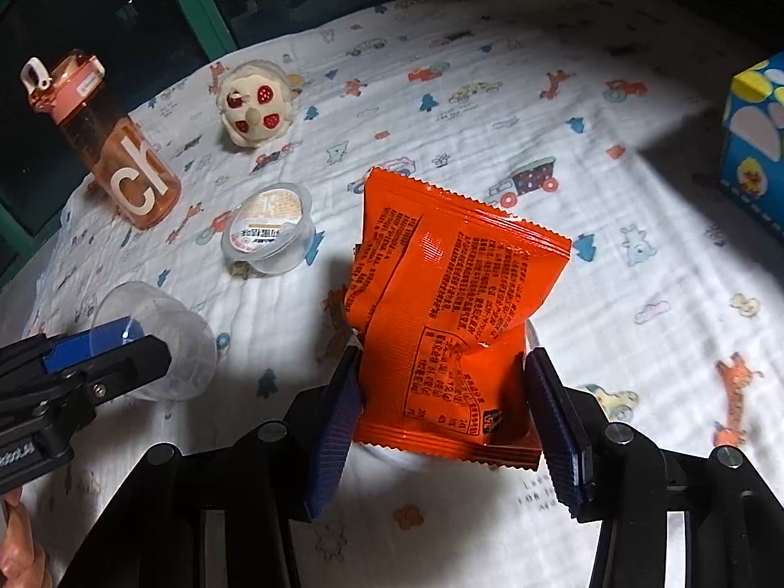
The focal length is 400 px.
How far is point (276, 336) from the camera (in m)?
0.22
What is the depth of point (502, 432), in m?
0.11
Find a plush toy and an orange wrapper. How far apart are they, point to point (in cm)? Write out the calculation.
Plush toy: at (255, 95), depth ≈ 31.9 cm
Orange wrapper: at (450, 278), depth ≈ 12.9 cm
Offset across the image ≈ 24.1 cm
Depth offset = 31.9 − 12.9 = 19.0 cm
Straight-line distance = √(offset across the image² + depth offset²) = √(24.1² + 19.0²) = 30.7 cm
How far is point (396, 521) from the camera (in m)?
0.15
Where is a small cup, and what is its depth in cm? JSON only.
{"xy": [155, 312], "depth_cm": 14.4}
